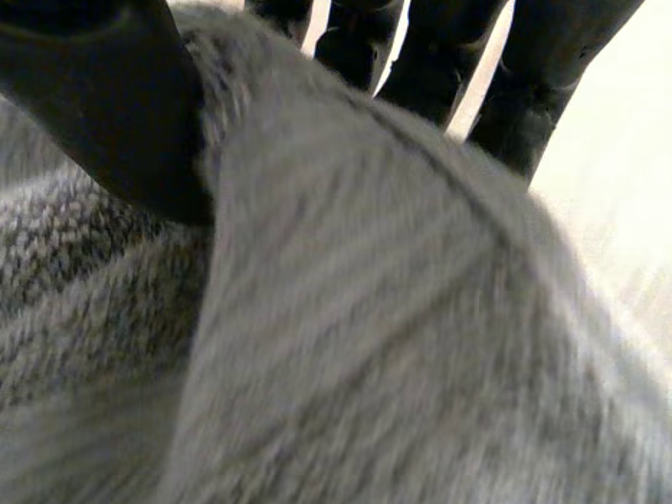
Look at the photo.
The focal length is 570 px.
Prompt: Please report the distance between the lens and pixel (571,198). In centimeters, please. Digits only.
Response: 60.1

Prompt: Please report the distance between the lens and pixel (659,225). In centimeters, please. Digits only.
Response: 57.2

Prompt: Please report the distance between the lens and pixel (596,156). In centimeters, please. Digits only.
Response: 60.5

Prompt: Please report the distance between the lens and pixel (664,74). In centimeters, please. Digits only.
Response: 60.9

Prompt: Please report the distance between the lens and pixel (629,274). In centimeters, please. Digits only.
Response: 57.2

